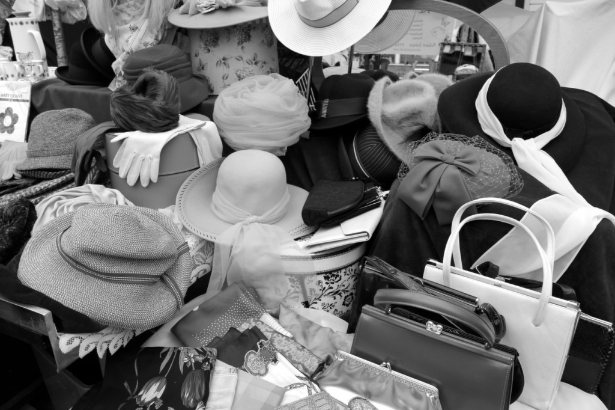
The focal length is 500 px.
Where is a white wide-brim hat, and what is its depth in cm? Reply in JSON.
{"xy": [213, 224], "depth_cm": 117.4}
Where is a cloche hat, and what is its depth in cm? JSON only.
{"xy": [111, 264], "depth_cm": 85.0}
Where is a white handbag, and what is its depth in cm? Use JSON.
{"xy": [519, 307], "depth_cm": 87.1}
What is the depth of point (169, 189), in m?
1.213
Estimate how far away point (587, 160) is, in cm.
113.8
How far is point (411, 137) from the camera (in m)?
1.251
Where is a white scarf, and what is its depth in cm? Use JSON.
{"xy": [530, 147], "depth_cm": 110.1}
